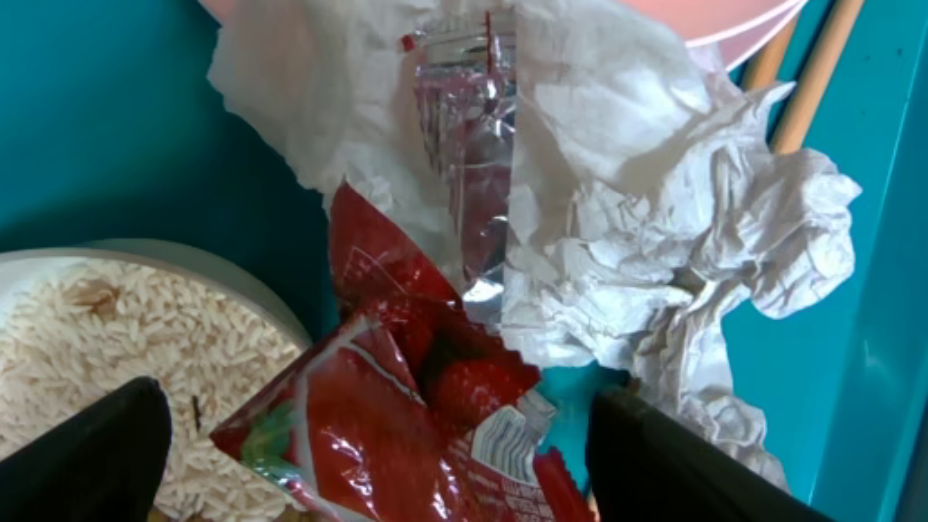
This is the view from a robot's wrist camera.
Question: How does the arm need to move the fingertips, in the gripper frame, to reach the white tissue wad?
1: right by 54 mm, then down by 22 mm, then forward by 22 mm
2: right by 54 mm, then up by 22 mm, then forward by 22 mm
3: left by 54 mm, then up by 22 mm, then forward by 22 mm
4: left by 54 mm, then down by 22 mm, then forward by 22 mm
Answer: 2: right by 54 mm, then up by 22 mm, then forward by 22 mm

